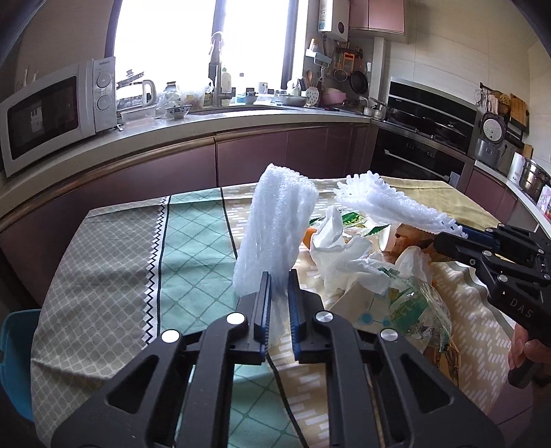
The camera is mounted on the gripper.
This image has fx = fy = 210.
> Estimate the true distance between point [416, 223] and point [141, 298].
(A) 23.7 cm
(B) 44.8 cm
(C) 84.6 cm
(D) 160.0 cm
(A) 23.7 cm
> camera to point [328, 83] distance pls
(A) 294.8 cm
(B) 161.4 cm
(B) 161.4 cm
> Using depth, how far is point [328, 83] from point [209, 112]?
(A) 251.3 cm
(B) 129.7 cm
(B) 129.7 cm
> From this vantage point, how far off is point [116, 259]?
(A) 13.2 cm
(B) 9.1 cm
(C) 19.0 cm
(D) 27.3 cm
(C) 19.0 cm
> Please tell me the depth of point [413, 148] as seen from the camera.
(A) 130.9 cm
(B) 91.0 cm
(A) 130.9 cm
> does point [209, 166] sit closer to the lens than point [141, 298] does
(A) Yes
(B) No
(B) No
